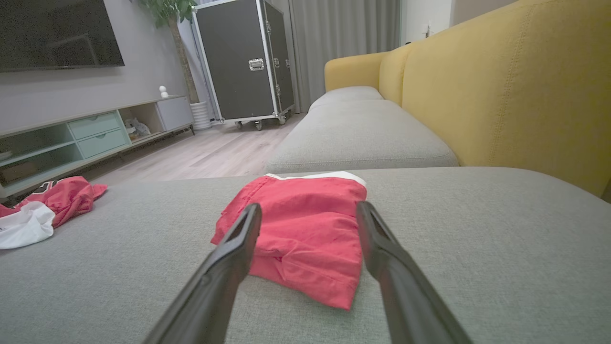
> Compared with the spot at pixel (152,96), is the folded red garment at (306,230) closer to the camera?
Yes
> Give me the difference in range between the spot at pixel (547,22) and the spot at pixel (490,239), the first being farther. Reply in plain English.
I'd say 16.6 cm.
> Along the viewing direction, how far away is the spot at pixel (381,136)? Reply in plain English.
Around 72.1 cm.
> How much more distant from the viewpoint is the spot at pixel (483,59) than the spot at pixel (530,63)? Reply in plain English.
My estimate is 9.3 cm.
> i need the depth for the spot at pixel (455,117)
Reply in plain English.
That's 68.8 cm.
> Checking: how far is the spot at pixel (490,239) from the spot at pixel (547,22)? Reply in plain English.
~49.0 cm
